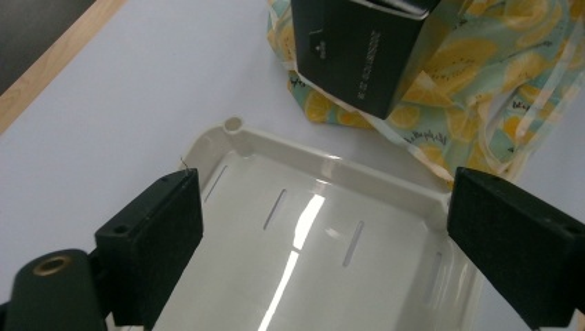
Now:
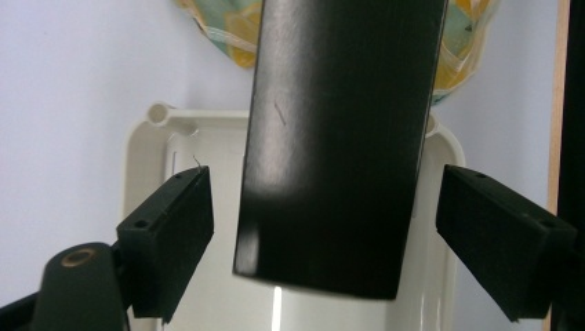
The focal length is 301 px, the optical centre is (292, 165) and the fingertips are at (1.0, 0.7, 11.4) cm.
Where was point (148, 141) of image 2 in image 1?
[212, 146]
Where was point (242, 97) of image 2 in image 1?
[301, 143]
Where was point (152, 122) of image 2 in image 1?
[226, 129]
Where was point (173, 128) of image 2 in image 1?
[235, 144]
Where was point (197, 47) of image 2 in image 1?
[283, 99]
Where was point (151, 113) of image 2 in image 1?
[227, 123]
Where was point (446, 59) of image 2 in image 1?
[488, 162]
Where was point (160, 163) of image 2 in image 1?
[210, 171]
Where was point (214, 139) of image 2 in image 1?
[262, 167]
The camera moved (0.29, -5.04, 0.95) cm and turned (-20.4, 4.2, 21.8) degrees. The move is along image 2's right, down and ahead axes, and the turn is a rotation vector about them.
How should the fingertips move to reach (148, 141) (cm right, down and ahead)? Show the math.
Same point in image 1: (212, 146)
Lens distortion: small
Without the rotation = (212, 146) rotated by (20.4, -4.2, -21.8) degrees = (158, 72)
Shift in y = 72 - 141 = -69 px
Pixels from centre = 72 - 165 = -93 px
Depth = (focal length * move down - pixels from centre * move ahead) / shift = (301 * (-5.04) - (-93) * 0.95) / (-69) = (-1517.04 - (-88.35)) / (-69) = -1428.69 / (-69) = 20.7 cm
Right of the camera = (x - centre x) * depth / focal length = (148 - 292) * 20.7 / 301 = -9.9 cm
Down from the camera = (y - centre y) * depth / focal length = (141 - 165) * 20.7 / 301 = -1.7 cm
From the fingertips = (right, down, depth) - fingertips = (-9.9, -1.7, 20.7) - (1.0, 0.7, 11.4) = (-10.9, -2.4, 9.3) cm
Between the fingers? no
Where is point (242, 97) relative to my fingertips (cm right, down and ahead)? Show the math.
Same point in image 1: (301, 143)
Lens distortion: small
Without the rotation = (301, 143) rotated by (20.4, -4.2, -21.8) degrees = (248, 32)
Shift in y = 32 - 97 = -65 px
Pixels from centre = 32 - 165 = -133 px
Depth = (focal length * move down - pixels from centre * move ahead) / shift = (301 * (-5.04) - (-133) * 0.95) / (-65) = (-1517.04 - (-126.35)) / (-65) = -1390.69 / (-65) = 21.4 cm
Right of the camera = (x - centre x) * depth / focal length = (242 - 292) * 21.4 / 301 = -3.6 cm
Down from the camera = (y - centre y) * depth / focal length = (97 - 165) * 21.4 / 301 = -4.8 cm
From the fingertips = (right, down, depth) - fingertips = (-3.6, -4.8, 21.4) - (1.0, 0.7, 11.4) = (-4.6, -5.5, 10.0) cm
Between the fingers? no
